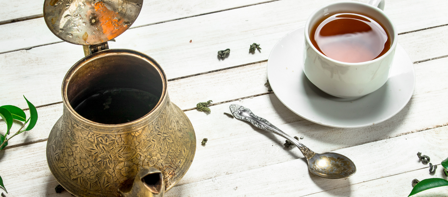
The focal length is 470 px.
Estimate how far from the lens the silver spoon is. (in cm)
45.2

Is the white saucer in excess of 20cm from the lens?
yes

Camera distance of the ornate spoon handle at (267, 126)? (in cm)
47.0

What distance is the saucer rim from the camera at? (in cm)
44.6

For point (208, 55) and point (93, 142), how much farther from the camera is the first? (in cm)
17.0

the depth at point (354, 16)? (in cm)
46.5

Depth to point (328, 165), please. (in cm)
44.5

